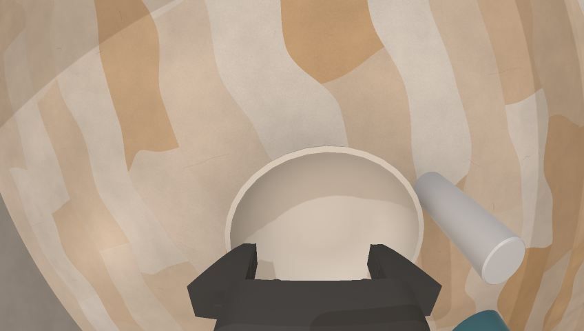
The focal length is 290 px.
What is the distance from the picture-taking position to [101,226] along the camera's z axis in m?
0.19

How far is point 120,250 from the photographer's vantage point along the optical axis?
7.79 inches

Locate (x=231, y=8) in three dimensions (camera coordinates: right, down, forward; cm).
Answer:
(-3.5, -9.1, 14.6)

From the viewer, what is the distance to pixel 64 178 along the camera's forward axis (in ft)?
0.60

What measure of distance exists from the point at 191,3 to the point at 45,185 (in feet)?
0.65

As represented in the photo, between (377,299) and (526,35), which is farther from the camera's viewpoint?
(526,35)

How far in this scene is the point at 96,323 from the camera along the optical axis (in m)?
0.23

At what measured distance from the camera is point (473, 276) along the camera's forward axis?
0.20 metres

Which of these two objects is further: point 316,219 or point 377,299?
point 316,219

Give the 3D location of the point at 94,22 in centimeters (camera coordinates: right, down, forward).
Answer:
(-13.7, -9.9, 14.8)

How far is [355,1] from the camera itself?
14.3cm

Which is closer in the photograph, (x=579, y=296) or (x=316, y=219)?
(x=316, y=219)

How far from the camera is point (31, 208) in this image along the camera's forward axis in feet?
0.64

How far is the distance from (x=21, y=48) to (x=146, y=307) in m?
0.26

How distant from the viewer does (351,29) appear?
0.15 meters

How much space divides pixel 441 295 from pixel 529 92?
175 millimetres

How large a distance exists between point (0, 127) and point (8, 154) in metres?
0.03
